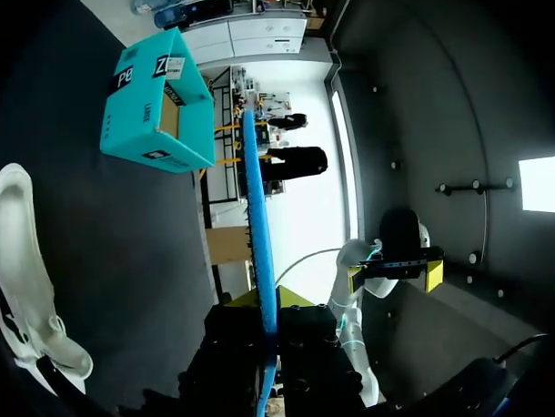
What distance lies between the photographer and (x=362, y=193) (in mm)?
2987

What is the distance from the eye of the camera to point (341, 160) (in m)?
3.286

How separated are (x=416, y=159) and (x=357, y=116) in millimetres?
1296

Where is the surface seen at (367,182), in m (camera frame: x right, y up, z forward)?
(1.512, 0.442, 2.978)

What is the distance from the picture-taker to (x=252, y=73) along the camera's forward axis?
2838 millimetres

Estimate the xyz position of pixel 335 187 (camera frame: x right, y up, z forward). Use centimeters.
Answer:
(103.0, 38.3, 330.8)

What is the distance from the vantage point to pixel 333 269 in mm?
3325

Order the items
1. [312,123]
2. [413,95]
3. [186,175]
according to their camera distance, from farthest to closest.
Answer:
[312,123]
[413,95]
[186,175]

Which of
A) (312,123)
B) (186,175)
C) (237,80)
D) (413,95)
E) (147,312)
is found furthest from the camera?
(312,123)

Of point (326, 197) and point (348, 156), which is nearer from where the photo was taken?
point (348, 156)

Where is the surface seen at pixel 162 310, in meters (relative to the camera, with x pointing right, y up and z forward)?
(-0.316, -0.282, 0.405)

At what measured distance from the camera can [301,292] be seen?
10.686ft

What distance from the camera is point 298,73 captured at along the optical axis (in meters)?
2.983

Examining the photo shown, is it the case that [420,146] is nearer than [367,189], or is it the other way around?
[420,146]

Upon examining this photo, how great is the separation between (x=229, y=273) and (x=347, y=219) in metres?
2.264

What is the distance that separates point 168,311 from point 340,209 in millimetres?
3243

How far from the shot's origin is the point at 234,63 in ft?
8.051

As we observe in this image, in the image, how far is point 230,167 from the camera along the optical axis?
3.144 metres

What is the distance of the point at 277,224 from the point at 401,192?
2181mm

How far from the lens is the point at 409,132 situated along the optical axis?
225.3cm

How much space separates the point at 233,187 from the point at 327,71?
2.877m

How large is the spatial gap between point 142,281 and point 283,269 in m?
3.025

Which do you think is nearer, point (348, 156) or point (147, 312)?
point (147, 312)
